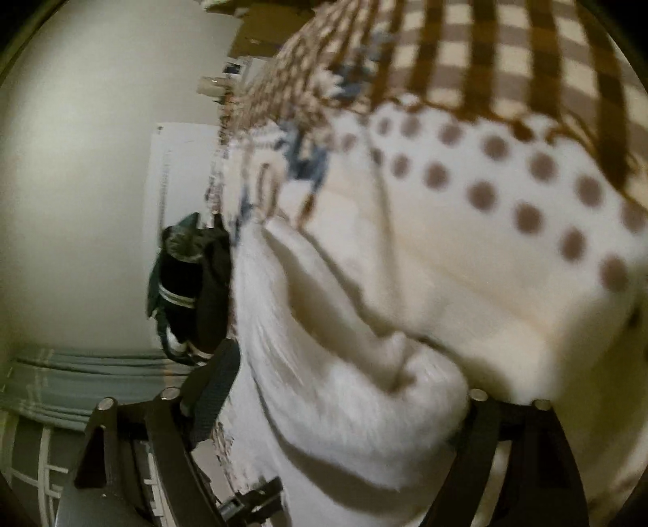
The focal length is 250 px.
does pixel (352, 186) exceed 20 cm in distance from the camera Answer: No.
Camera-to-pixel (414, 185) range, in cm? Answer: 10.9 cm.
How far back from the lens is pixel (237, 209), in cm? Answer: 41.7 cm.
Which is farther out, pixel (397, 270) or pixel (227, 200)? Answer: Pixel (227, 200).
